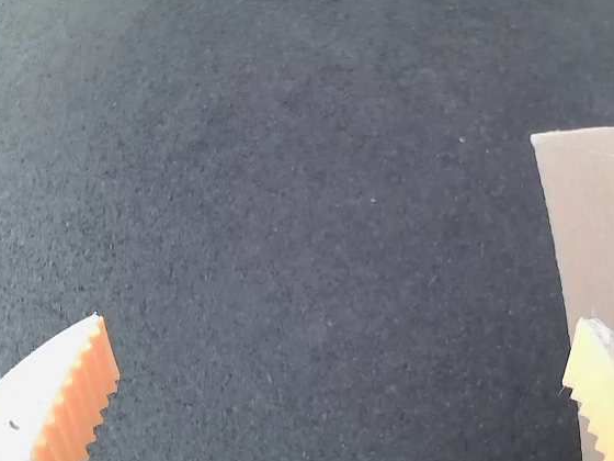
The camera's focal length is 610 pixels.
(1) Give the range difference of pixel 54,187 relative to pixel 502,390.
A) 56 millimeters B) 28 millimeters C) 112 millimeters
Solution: A
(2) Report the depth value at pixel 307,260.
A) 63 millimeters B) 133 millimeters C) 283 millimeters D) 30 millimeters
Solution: C
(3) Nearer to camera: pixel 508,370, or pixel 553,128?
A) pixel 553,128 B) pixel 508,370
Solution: B
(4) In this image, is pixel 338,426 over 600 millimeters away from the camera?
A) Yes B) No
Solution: B
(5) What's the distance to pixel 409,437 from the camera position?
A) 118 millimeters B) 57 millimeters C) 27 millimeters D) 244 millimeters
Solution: D
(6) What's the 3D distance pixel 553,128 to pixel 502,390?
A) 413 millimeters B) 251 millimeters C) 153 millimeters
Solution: C
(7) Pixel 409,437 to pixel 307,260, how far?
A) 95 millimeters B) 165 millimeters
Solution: A
